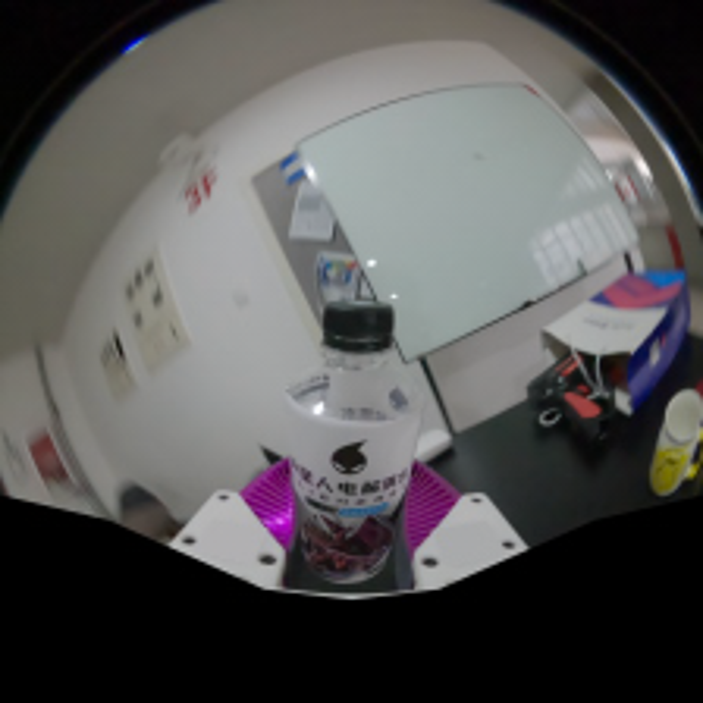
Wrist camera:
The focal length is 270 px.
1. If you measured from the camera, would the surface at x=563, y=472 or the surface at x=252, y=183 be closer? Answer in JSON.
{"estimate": "surface at x=563, y=472"}
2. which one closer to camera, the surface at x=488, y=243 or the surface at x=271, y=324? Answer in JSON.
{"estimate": "surface at x=488, y=243"}
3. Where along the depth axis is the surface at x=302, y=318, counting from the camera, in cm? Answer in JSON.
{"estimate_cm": 126.4}
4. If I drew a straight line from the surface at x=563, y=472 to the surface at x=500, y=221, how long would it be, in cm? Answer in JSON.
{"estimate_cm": 73.1}
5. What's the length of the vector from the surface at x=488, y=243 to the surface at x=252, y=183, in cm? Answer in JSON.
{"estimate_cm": 117.3}
